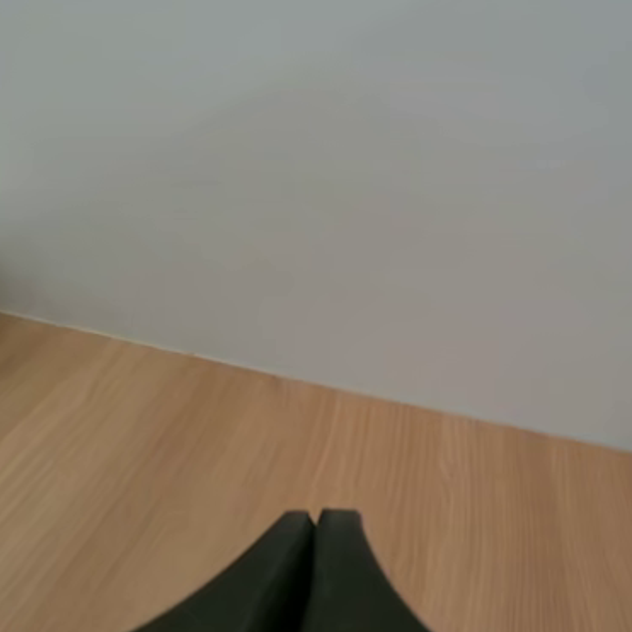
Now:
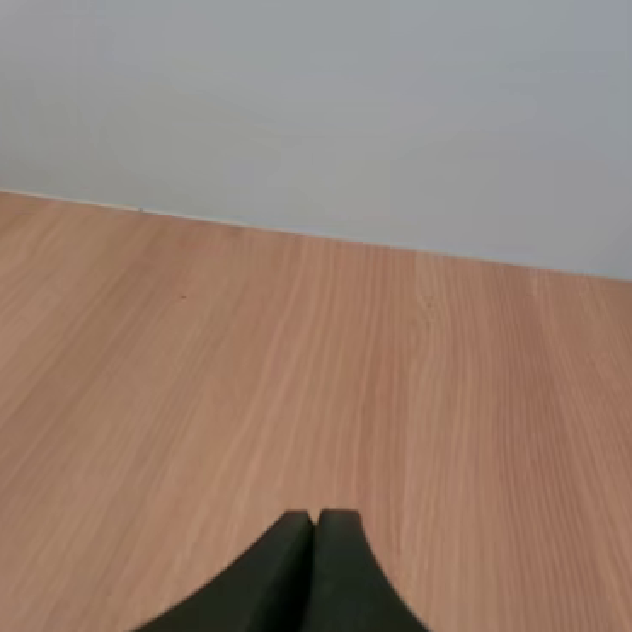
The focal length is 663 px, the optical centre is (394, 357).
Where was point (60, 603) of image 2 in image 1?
out of view
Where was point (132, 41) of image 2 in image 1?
[201, 213]
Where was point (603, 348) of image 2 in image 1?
[615, 533]
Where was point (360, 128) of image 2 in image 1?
[400, 302]
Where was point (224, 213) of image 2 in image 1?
[266, 362]
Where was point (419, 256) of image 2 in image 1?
[446, 418]
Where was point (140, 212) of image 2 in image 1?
[190, 355]
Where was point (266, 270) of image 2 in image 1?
[301, 426]
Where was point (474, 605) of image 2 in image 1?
out of view
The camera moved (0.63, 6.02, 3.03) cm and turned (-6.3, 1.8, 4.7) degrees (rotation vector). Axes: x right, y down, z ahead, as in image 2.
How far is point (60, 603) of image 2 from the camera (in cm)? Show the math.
Match in image 1: out of view, so can't triangulate
Depth ≈ 22.9 cm
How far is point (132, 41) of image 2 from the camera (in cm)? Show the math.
Match in image 1: (201, 213)
Lens distortion: small
Without the rotation = (201, 213) rotated by (6.3, -1.8, -4.7) degrees = (157, 151)
Disparity in y = 151 − 41 = 110 px
Pixels from centre = 151 − 357 = -206 px
Depth = (focal length × move down − pixels from centre × move ahead) / disparity = (663 × 6.02 − (-206) × 3.03) / 110 = (3991.26 − (-624.18)) / 110 = 4615.44 / 110 = 42.0 cm
